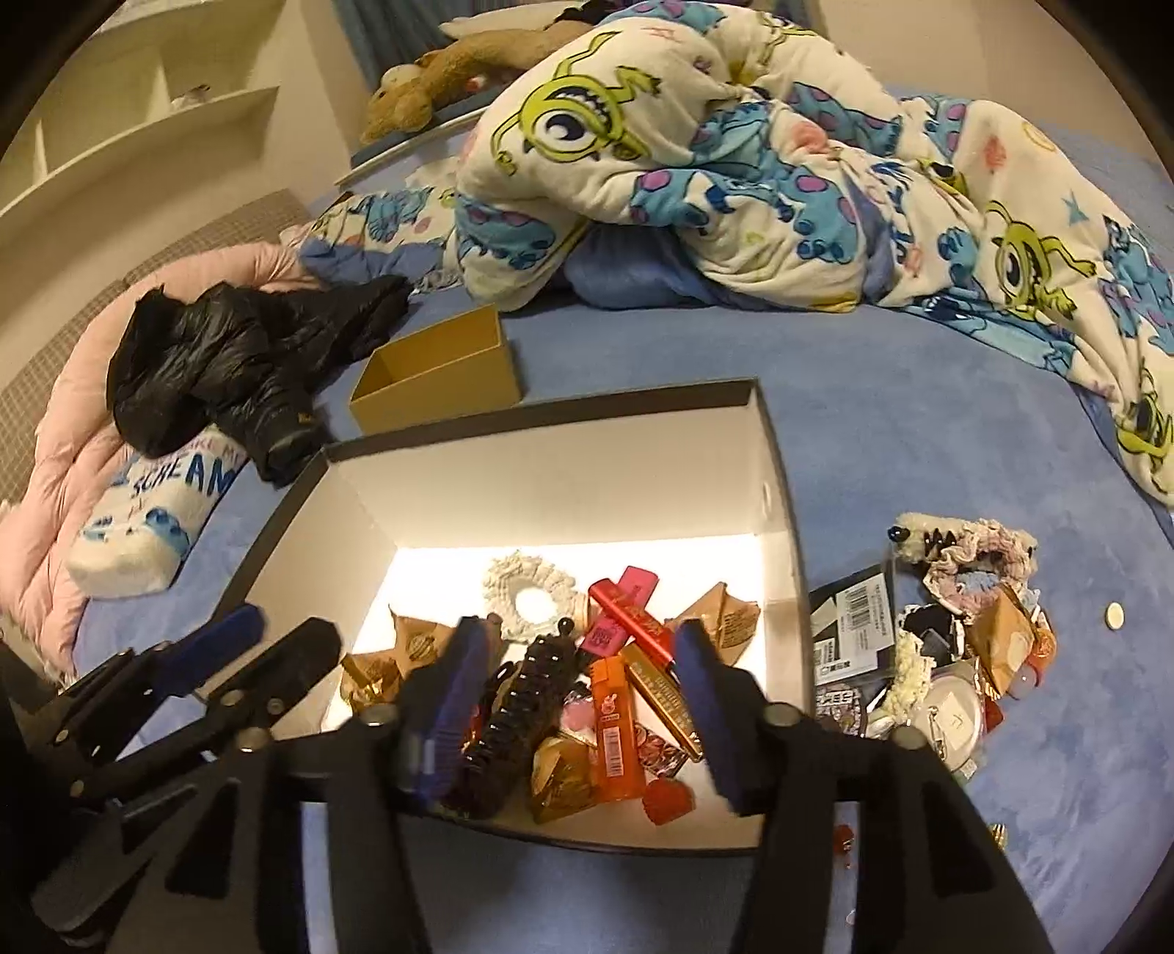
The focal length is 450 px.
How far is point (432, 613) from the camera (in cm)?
32.1
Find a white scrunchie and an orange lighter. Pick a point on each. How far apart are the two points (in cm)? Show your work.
White scrunchie: pixel (511, 574), depth: about 30.2 cm
Orange lighter: pixel (617, 763), depth: about 19.6 cm
Difference in the image plane: about 10.3 cm
Depth difference = 30.2 - 19.6 = 10.6 cm
Straight-line distance = sqrt(difference in the image plane^2 + depth difference^2) = sqrt(10.3^2 + 10.6^2) = 14.8 cm
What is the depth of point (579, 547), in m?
0.326
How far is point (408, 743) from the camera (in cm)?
7.1
